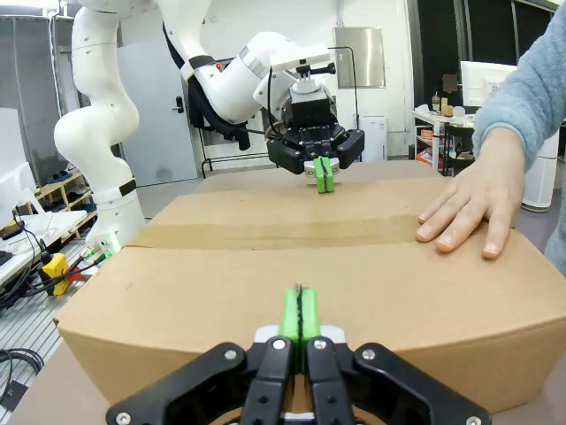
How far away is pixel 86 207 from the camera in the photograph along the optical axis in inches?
114.66

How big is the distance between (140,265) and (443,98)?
3307 millimetres

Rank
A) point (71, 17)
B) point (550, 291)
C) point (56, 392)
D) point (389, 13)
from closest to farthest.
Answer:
1. point (550, 291)
2. point (56, 392)
3. point (71, 17)
4. point (389, 13)

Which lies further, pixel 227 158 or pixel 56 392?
pixel 227 158

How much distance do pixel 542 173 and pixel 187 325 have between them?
10.020ft

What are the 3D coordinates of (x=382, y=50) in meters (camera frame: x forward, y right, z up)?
(3.510, 1.269, 2.168)

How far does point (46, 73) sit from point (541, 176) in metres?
4.934

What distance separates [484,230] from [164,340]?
0.791 feet

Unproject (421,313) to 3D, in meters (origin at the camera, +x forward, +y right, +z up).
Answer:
(0.151, 0.073, -0.050)

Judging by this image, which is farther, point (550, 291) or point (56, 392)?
point (56, 392)

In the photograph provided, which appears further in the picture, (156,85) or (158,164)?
(158,164)

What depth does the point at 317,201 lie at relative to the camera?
31.5cm

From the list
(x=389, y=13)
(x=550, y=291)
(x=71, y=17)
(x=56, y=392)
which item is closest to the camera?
(x=550, y=291)

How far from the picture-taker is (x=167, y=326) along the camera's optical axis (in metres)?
0.153

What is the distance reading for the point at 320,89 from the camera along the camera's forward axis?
0.393m

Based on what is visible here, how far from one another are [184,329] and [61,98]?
372.8cm

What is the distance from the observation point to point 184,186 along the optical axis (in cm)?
390.2

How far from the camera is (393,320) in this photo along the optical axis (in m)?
0.147

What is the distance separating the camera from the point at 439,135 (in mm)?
2538

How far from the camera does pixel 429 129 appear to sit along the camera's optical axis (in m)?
2.934

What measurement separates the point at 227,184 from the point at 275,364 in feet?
2.195

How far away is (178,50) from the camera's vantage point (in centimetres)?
49.9

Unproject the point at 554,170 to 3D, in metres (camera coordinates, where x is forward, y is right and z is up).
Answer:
(2.050, 2.425, 0.445)
